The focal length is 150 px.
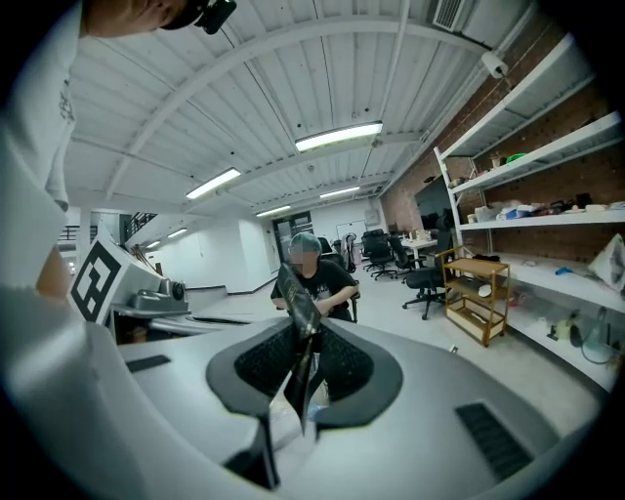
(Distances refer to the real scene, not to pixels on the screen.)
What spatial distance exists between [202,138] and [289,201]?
3.222m

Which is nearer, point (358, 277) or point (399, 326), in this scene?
point (399, 326)

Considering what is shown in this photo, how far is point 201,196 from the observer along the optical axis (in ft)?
9.896

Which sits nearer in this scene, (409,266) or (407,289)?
(407,289)

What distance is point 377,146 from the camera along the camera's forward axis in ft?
6.508

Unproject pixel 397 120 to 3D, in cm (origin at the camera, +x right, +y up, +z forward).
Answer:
(147.7, 211.5, 178.6)

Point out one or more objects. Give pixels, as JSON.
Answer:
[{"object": "dark tea bag", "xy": [295, 291]}]

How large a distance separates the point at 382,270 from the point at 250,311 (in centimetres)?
332.5

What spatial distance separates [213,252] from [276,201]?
8.978 ft

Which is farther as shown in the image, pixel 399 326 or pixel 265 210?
pixel 265 210

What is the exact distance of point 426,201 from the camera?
205.5 centimetres

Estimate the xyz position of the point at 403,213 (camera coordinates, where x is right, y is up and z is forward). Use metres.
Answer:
(2.730, 0.978, 3.795)

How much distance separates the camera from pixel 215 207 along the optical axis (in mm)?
4051

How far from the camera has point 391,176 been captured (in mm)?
3996

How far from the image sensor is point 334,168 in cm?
339.0

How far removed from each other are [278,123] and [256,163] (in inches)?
41.15

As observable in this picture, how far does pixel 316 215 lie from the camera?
4.672 meters

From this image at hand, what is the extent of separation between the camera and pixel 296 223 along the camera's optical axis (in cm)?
472.3
